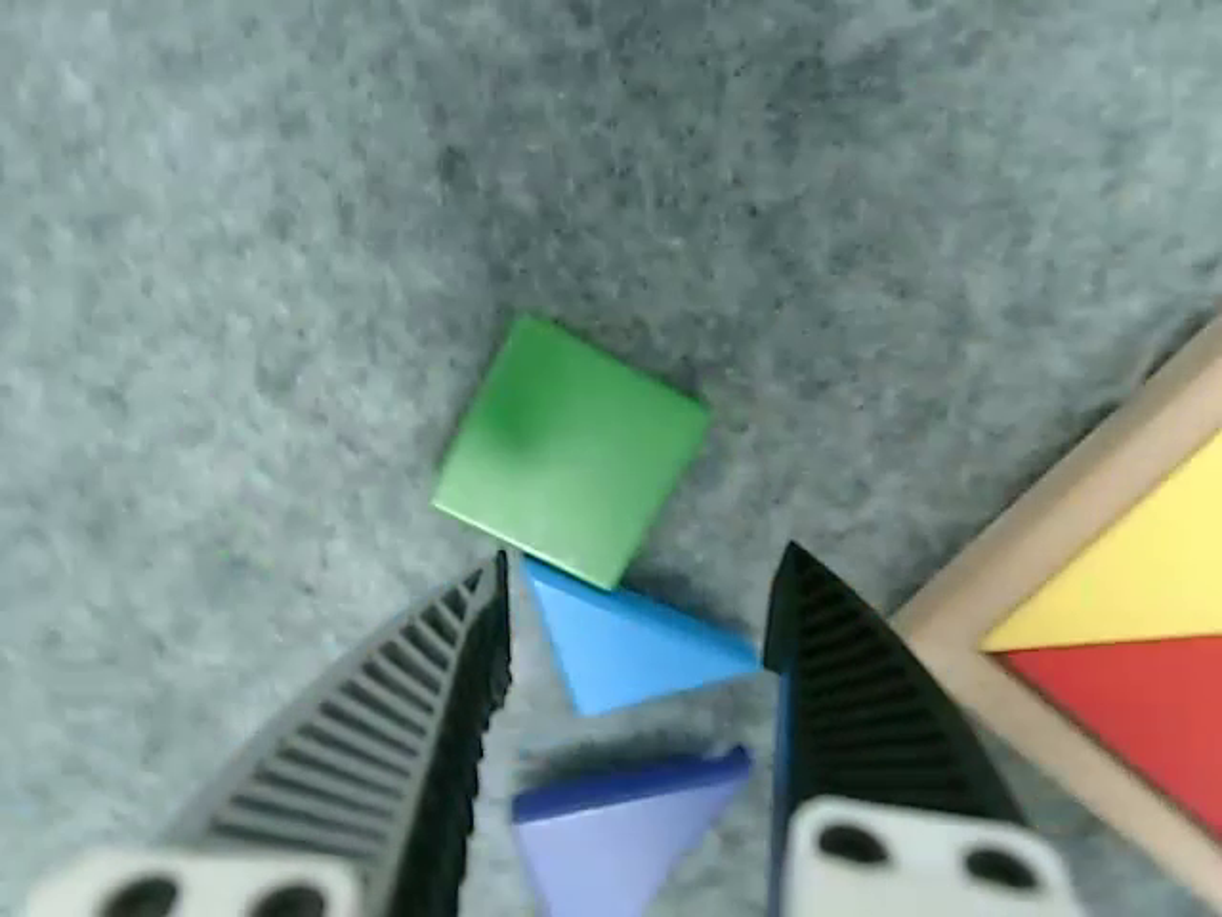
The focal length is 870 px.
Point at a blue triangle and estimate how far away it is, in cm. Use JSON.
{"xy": [631, 650], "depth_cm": 16.0}
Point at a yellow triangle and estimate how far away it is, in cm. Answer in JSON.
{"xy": [1148, 581], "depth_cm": 14.9}
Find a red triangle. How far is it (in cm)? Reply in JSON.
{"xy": [1148, 698], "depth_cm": 15.7}
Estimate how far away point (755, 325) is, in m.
0.146
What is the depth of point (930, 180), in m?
0.136
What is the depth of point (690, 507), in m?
0.158
